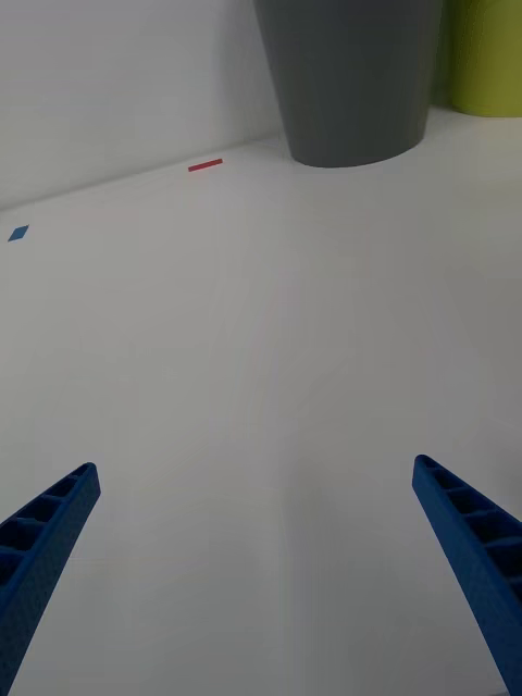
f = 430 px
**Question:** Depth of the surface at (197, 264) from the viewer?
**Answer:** 386 mm

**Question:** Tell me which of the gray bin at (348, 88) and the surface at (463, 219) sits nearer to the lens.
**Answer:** the surface at (463, 219)

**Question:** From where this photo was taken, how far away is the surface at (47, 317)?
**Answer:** 371 mm

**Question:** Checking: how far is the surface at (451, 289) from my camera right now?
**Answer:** 290 mm

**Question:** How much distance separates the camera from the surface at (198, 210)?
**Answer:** 474 mm

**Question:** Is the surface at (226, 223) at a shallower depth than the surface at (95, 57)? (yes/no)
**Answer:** yes

